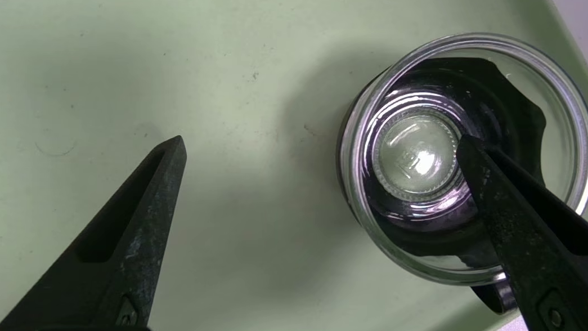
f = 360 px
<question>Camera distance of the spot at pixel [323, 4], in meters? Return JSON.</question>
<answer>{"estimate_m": 0.154}</answer>
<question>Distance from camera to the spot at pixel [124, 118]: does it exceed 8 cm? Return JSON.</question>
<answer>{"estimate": true}</answer>
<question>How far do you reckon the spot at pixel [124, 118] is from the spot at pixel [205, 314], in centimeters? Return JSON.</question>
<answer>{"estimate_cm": 9.5}</answer>
